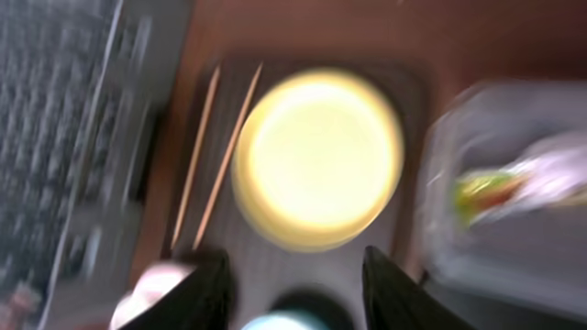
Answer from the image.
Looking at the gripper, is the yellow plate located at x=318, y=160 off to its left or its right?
Right.
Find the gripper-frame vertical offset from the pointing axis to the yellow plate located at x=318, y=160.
Down by 2.6 inches.
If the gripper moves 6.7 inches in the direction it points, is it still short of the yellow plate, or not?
Yep.
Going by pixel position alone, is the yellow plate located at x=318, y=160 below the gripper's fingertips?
Nope.
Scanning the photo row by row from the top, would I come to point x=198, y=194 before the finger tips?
Yep.
